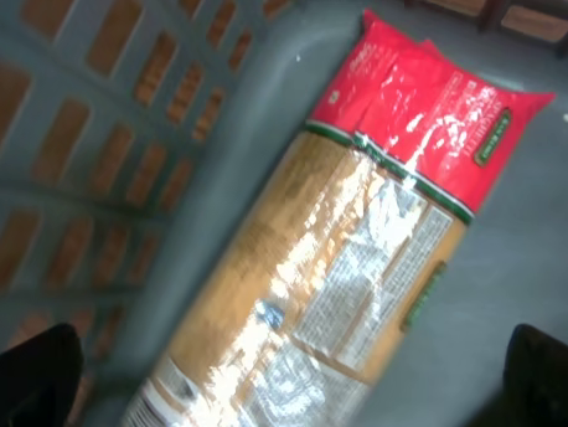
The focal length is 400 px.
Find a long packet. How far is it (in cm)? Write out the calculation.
Position in the image: (289, 335)
Opposite edges: (253, 209), (418, 308)
Size in pixels = √((418 - 253)² + (308 - 209)²) = 192 px
Physical size ≈ 8.2 cm
Depth = focal length · physical size / size in pixels = 400 · 8.2 / 192 = 17.1 cm
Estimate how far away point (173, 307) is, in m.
0.20
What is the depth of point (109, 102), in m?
0.13
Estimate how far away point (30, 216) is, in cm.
12.2
